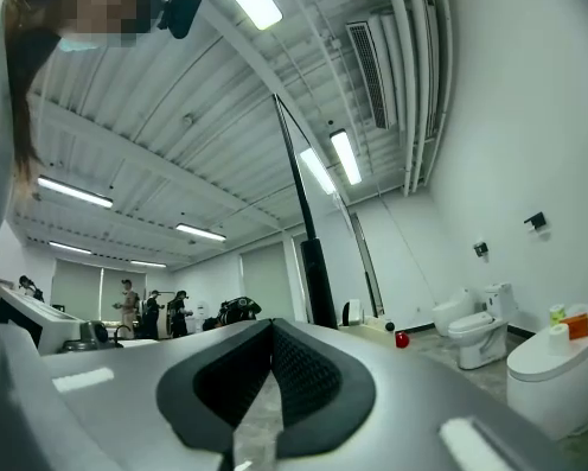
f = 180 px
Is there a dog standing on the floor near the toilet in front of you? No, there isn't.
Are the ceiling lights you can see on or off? The ceiling lights are on.
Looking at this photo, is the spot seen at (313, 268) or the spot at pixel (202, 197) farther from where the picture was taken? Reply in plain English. Of the spot seen at (313, 268) and the spot at pixel (202, 197), the camera is farther from the spot at pixel (202, 197).
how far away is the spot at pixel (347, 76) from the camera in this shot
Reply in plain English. The camera sees the spot at pixel (347, 76) at a depth of 1.32 m.
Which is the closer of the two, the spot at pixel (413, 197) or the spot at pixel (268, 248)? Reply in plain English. Between the spot at pixel (413, 197) and the spot at pixel (268, 248), the one more in the foreground is the spot at pixel (413, 197).
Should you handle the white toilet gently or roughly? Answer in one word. Gently
